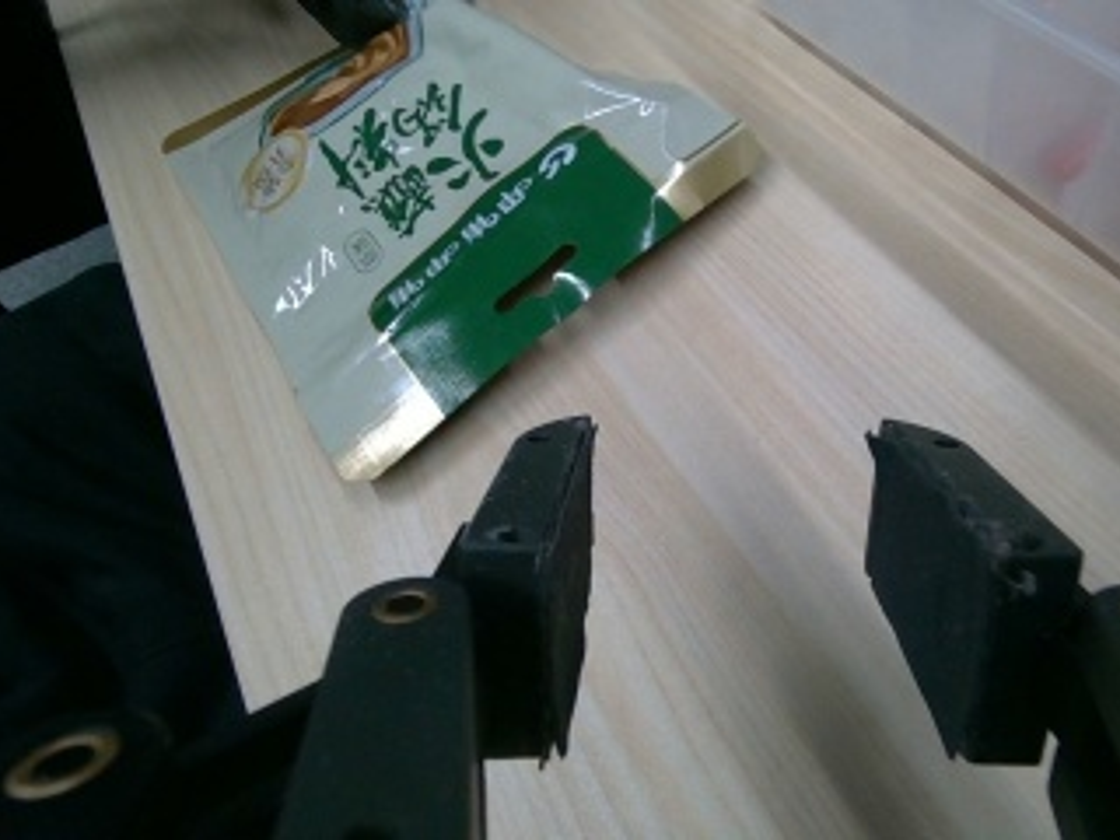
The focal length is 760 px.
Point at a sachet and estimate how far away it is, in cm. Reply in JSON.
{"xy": [460, 194], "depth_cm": 21.1}
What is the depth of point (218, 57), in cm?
30.2
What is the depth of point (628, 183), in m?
0.194
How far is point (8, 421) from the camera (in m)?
0.294
